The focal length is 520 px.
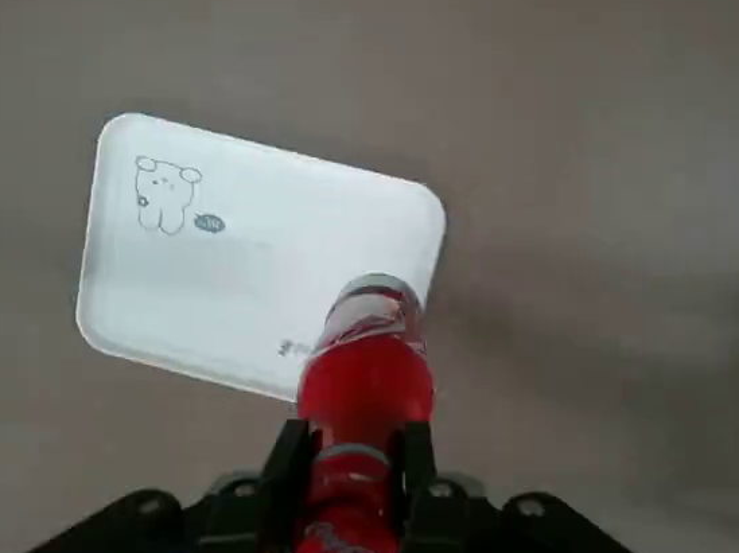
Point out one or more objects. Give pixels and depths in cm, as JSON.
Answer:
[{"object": "bottle", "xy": [364, 376], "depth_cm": 16.6}]

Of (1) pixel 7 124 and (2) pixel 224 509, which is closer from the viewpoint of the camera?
(2) pixel 224 509

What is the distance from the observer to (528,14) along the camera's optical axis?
416 millimetres

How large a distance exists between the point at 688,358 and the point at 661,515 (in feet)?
0.524

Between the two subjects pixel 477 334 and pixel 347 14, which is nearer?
pixel 347 14

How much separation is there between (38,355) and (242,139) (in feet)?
0.956

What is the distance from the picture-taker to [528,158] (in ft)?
1.434

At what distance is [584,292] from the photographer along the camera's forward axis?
0.455 meters

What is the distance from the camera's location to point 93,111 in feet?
1.506

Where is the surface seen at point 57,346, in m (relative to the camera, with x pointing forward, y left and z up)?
(0.505, 0.298, -0.067)

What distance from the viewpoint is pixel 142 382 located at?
50.5 centimetres

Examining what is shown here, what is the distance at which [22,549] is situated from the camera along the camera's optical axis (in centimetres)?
55.3

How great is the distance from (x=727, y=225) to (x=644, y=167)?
0.293 feet

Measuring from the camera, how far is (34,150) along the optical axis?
47.0cm

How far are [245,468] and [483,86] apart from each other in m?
0.416

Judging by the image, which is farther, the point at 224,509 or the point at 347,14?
the point at 347,14

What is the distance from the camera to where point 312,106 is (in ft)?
1.455

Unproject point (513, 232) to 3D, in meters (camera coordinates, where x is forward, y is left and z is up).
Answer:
(0.450, -0.125, 0.039)
